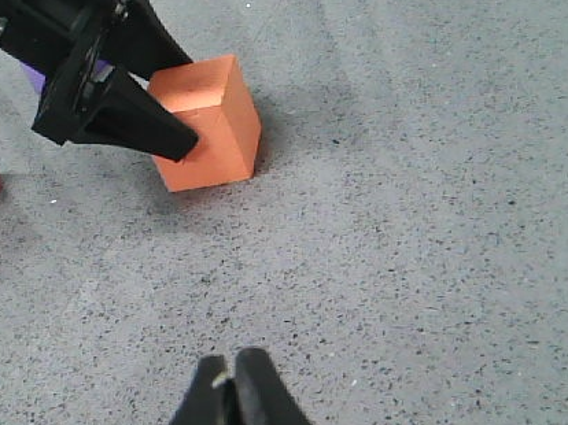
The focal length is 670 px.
Who's closer to the camera, the spot at (x=469, y=320) or the spot at (x=83, y=337)?
spot at (x=469, y=320)
Next: depth of the spot at (x=327, y=71) minus depth of the spot at (x=236, y=288). In centimetres, please.
14.7
How far do you reckon the spot at (x=83, y=337) is from the spot at (x=327, y=71) in centimetres?
26.6
What is the distance between the camera and the spot at (x=362, y=281) in centimetres?
33.5
Depth to the spot at (x=495, y=107), please. In centimetres, please.
40.8
How much distance separates the camera from the spot at (x=174, y=287) in centimetres?
37.6
Measure the straight-line distance from the spot at (x=174, y=287) to the spot at (x=362, y=281). In centimetres, please.
10.9
Report the point-to-point distance between the spot at (x=495, y=107) and the spot at (x=469, y=320). In centimetres, please.
16.1
